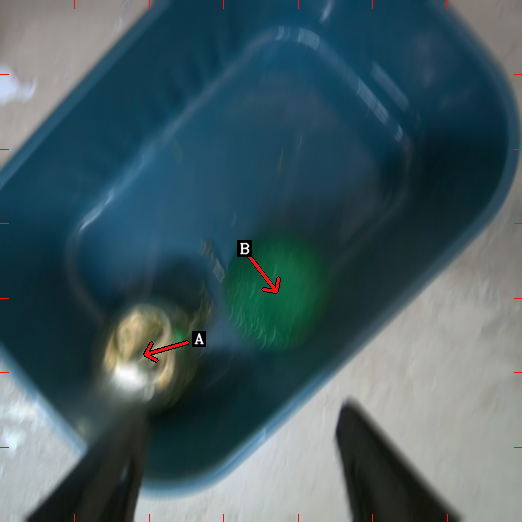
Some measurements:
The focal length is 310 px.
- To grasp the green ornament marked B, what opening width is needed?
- 5.4 cm, roughly.
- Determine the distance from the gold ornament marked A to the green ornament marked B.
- Approximately 7.2 cm.
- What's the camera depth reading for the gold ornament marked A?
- Maybe 15.3 cm.
